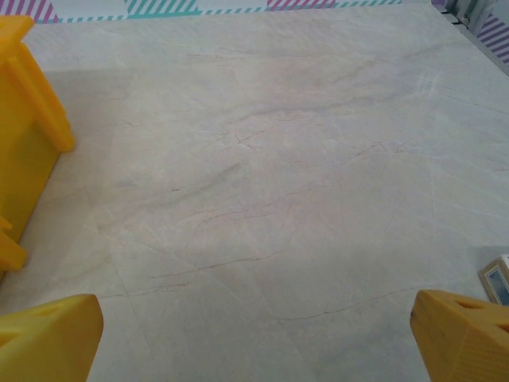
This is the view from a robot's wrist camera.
The in-plane displacement between the gripper axis and the yellow-orange bin at column 36, row 134 amounts to 133 millimeters to the left and 20 millimeters up.
The remaining forward travel before the fingers are even with the yellow-orange bin at column 36, row 134 is 117 millimeters.
